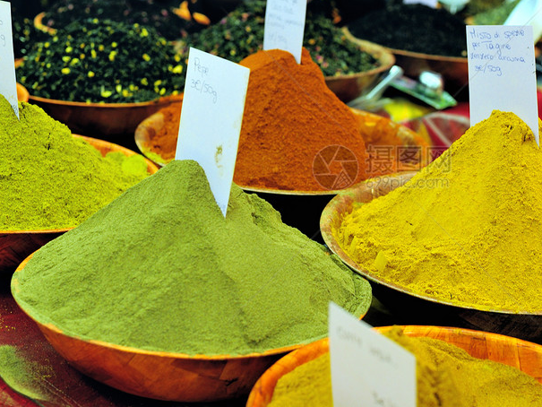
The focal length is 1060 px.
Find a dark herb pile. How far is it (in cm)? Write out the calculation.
Location: (314, 40)
Edges: (193, 35), (375, 58)
Span in pixels = √((375 − 193)² + (58 − 35)²) = 183 px
Actual span ≈ 25.3 cm
Depth = focal length × actual span / span in pixels = 1060 × 25.3 / 183 = 146.5 cm
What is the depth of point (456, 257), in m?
0.996
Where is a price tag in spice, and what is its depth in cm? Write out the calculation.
Location: (212, 119)
Edges: (212, 55), (223, 214)
Span in pixels = √((223 − 212)² + (214 − 55)²) = 159 px
Actual span ≈ 14.7 cm
Depth = focal length × actual span / span in pixels = 1060 × 14.7 / 159 = 98.0 cm
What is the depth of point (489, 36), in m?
1.062
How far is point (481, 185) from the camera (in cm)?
103.2
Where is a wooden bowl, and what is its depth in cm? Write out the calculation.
Location: (159, 366)
Edges: (16, 301), (360, 317)
Span in pixels = √((360 − 16)² + (317 − 301)²) = 344 px
Actual span ≈ 28.6 cm
Depth = focal length × actual span / span in pixels = 1060 × 28.6 / 344 = 88.1 cm
